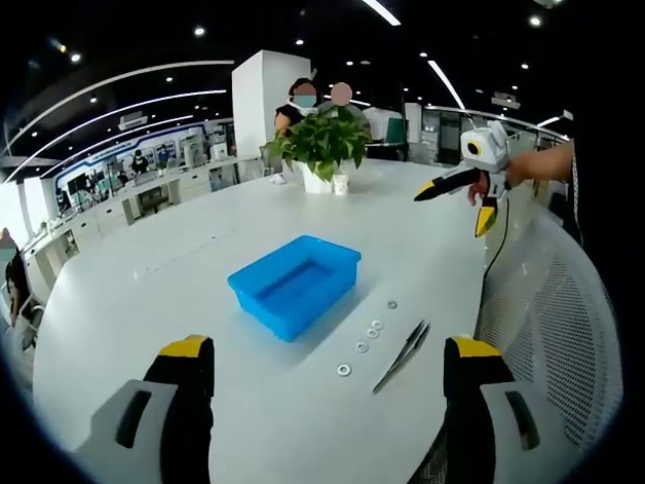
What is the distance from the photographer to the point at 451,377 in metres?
0.068

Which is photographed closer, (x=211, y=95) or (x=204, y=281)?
(x=204, y=281)

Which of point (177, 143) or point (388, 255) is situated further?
point (177, 143)

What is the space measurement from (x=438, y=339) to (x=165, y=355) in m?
0.276

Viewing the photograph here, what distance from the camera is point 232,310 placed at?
29.4 centimetres

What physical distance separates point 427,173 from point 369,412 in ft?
4.556

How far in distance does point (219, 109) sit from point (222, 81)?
100.8 cm

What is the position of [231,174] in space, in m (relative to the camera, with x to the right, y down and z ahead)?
(-1.793, -1.333, 3.862)

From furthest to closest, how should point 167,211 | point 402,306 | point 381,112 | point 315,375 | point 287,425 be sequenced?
point 381,112, point 167,211, point 402,306, point 315,375, point 287,425

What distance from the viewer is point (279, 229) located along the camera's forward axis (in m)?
0.545

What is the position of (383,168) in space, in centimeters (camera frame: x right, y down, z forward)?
(41.4, -50.5, 137.6)

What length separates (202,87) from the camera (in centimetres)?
346.6

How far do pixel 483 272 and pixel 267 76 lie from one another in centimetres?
385.5

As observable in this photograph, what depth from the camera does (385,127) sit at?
5.262 ft

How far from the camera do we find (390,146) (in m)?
1.711

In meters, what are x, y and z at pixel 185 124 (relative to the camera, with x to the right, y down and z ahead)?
(-3.537, -3.001, 4.146)

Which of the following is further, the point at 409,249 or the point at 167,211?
the point at 167,211

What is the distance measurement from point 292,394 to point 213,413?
0.092 m

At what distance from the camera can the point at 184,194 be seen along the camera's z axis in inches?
95.94

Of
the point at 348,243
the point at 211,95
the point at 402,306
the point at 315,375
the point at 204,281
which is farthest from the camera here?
the point at 211,95

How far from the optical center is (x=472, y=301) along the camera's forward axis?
0.271 meters

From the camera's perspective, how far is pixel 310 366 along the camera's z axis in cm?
21.4

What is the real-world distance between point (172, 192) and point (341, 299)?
3452 millimetres
